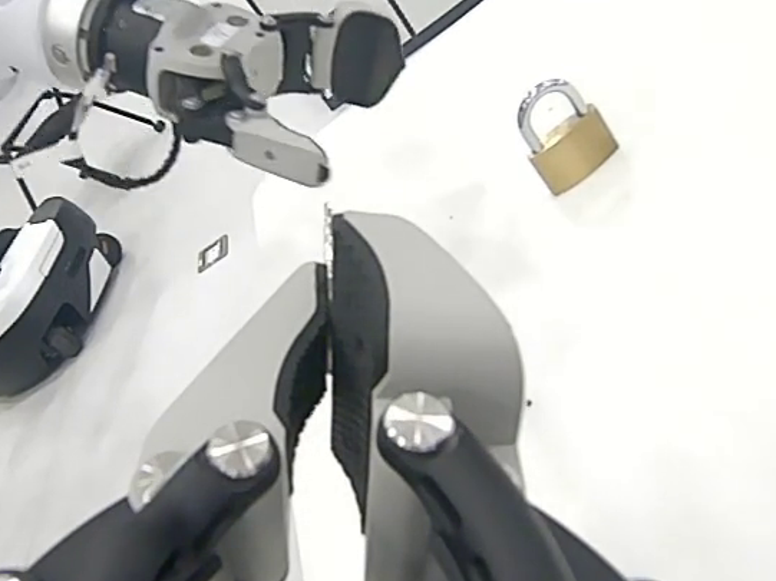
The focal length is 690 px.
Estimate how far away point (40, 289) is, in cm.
241.1
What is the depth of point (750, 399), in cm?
24.7
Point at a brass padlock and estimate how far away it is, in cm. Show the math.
Pixel: (578, 145)
Edge pixels: (531, 154), (593, 109)
Size in pixels = √((593 − 531)² + (154 − 109)²) = 77 px
Physical size ≈ 3.9 cm
Depth = focal length × physical size ÷ size in pixels = 690 × 3.9 ÷ 77 = 34.9 cm
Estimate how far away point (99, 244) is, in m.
2.727
